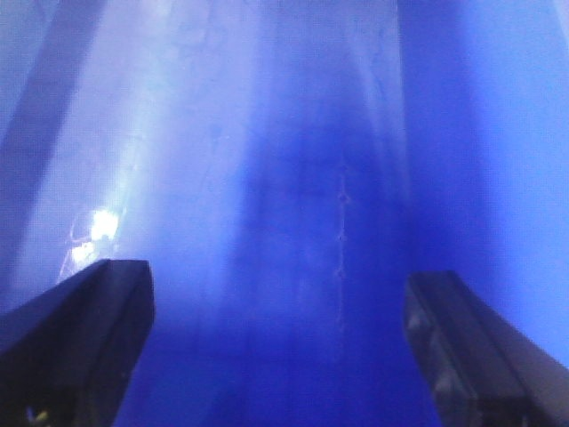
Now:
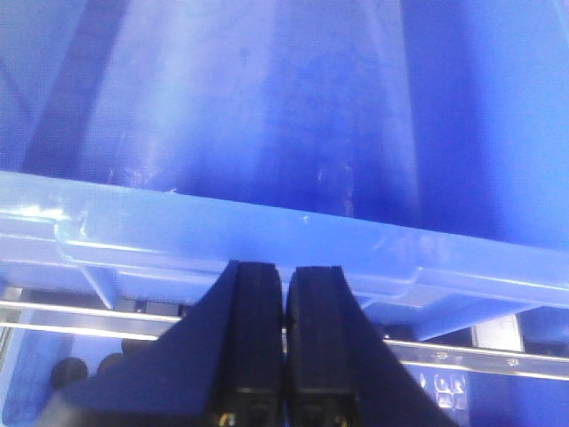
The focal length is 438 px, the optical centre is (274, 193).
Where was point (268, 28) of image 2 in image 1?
[244, 97]
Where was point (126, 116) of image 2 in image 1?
[70, 227]
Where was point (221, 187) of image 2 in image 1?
[181, 315]
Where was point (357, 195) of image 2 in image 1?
[344, 314]
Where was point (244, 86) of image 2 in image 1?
[213, 177]
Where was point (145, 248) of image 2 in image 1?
out of view
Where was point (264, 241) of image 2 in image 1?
out of view
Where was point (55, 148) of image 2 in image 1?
out of view
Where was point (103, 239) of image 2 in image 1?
out of view
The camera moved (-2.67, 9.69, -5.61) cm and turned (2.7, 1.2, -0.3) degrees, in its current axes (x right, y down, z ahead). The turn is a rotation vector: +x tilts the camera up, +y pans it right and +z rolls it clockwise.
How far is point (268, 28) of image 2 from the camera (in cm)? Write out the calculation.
Same point in image 1: (244, 97)
Lens distortion: small
Corrected for the turn = (244, 97) rotated by (-2.7, -1.2, 0.3) degrees = (236, 118)
Disparity in y = 118 - 28 = 90 px
Pixels from centre = 118 - 193 = -75 px
Depth = (focal length · move down - pixels from centre · move ahead) / disparity = (438 · 9.69 - (-75) · (-5.61)) / 90 = (4244.22 - 420.75) / 90 = 3823.47 / 90 = 42.5 cm
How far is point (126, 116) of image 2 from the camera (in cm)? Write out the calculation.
Same point in image 1: (70, 227)
Lens distortion: small
Corrected for the turn = (70, 227) rotated by (-2.7, -1.2, 0.3) degrees = (57, 247)
Disparity in y = 247 - 116 = 131 px
Pixels from centre = 247 - 193 = 54 px
Depth = (focal length · move down - pixels from centre · move ahead) / disparity = (438 · 9.69 - 54 · (-5.61)) / 131 = (4244.22 - (-302.94)) / 131 = 4547.16 / 131 = 34.7 cm
